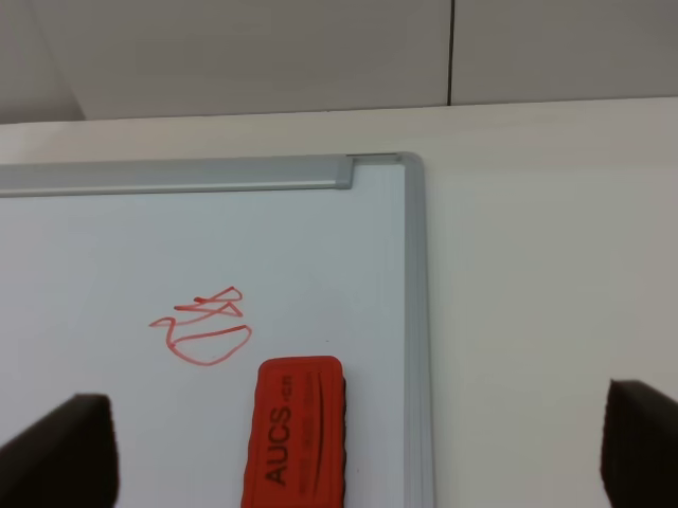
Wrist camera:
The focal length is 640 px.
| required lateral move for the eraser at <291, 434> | Left. |
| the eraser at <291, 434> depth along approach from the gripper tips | 21.8 cm. |
